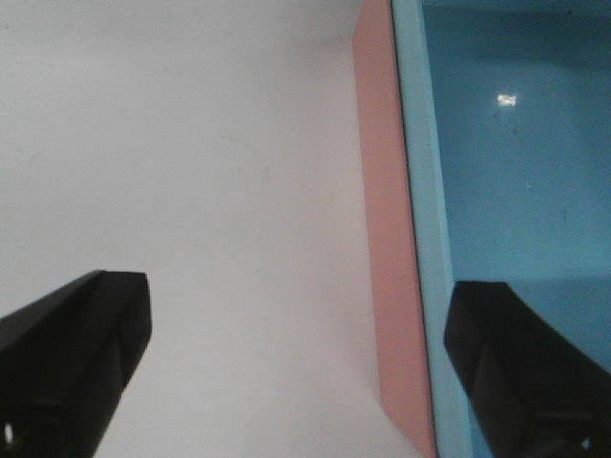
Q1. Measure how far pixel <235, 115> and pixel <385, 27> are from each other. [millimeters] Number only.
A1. 122

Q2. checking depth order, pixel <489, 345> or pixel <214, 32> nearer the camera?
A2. pixel <489, 345>

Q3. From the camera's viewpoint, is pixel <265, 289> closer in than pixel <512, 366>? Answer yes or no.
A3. no

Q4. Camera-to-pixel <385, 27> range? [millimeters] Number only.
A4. 273

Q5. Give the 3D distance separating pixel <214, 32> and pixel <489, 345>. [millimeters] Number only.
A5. 318

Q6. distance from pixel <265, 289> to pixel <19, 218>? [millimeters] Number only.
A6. 164

